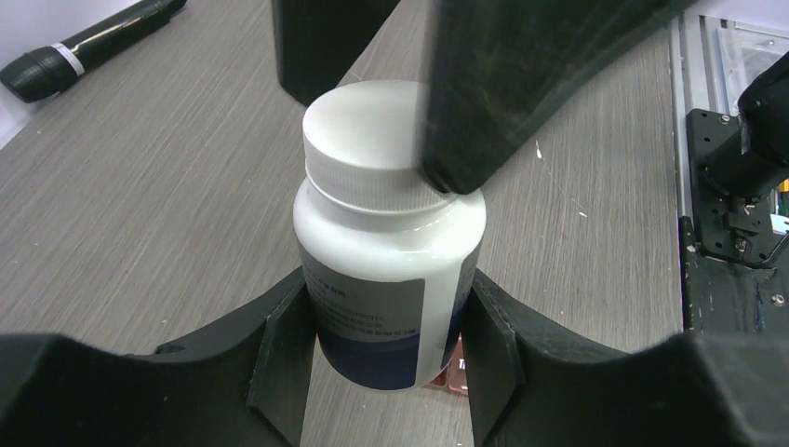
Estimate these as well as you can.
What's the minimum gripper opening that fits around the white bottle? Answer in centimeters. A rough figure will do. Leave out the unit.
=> 5
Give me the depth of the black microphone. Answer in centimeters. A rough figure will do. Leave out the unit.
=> 47
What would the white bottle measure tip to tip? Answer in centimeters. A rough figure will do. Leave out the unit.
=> 9
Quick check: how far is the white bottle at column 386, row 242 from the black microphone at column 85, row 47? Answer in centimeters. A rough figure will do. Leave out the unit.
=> 56
